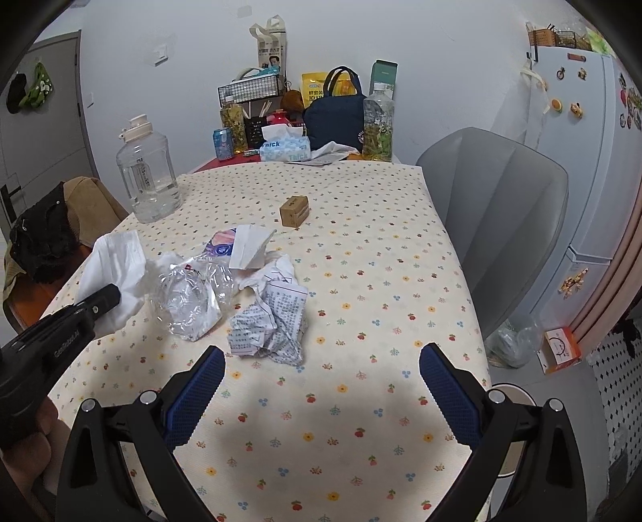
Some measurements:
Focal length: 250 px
**does pixel (x=155, y=102) sit closer to the lens than pixel (x=146, y=334) does
A) Yes
B) No**
B)

**What's the spatial distance between pixel (x=250, y=269) and pixel (x=239, y=425)?
A) 32 cm
B) 66 cm
C) 16 cm
D) 136 cm**
C)

**camera to pixel (x=517, y=360) distance pls
A) 152 cm
B) 107 cm
C) 76 cm**
C)

